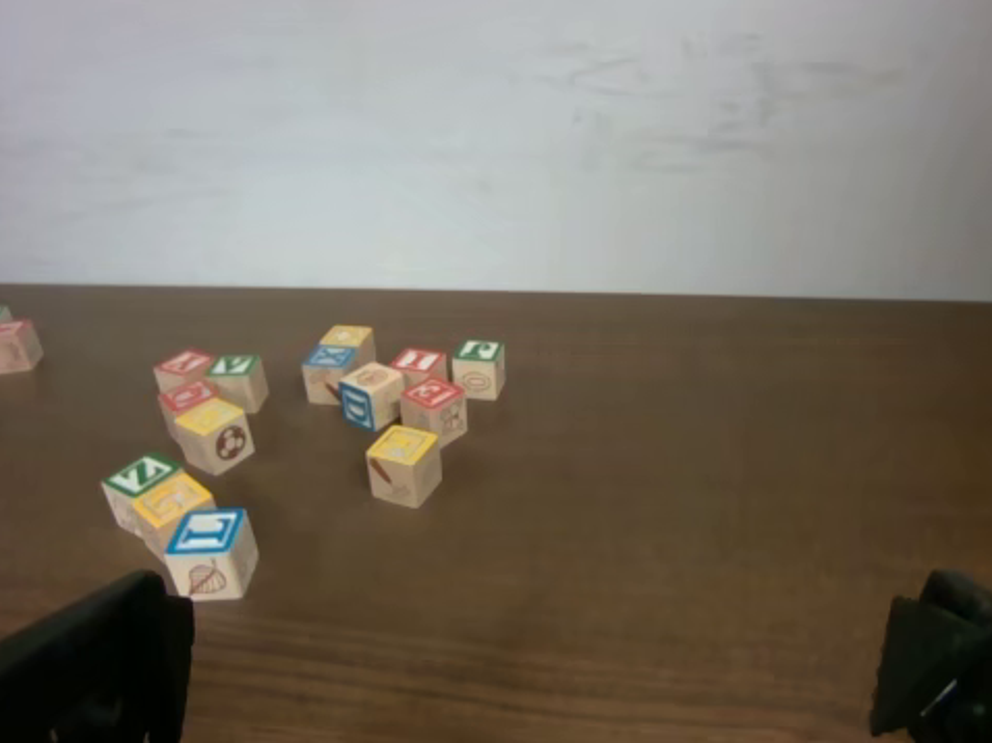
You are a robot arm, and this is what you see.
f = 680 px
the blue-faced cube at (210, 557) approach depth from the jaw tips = 167 mm
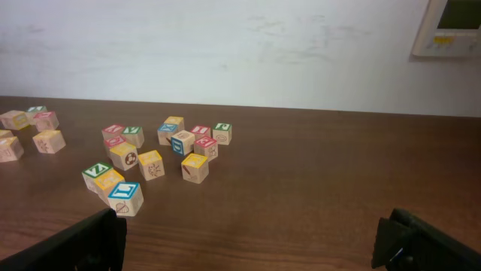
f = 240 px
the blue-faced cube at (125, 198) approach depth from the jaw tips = 165 mm
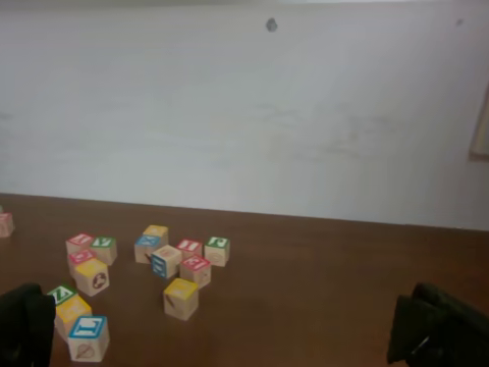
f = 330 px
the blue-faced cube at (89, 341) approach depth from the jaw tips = 149 mm
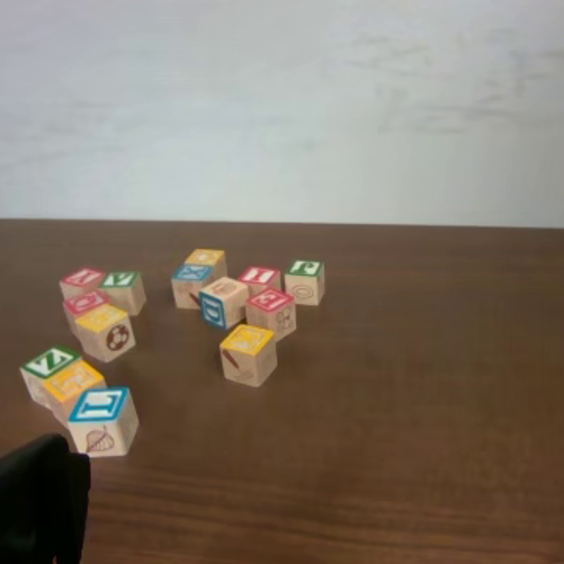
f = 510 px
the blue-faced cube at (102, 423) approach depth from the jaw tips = 167 mm
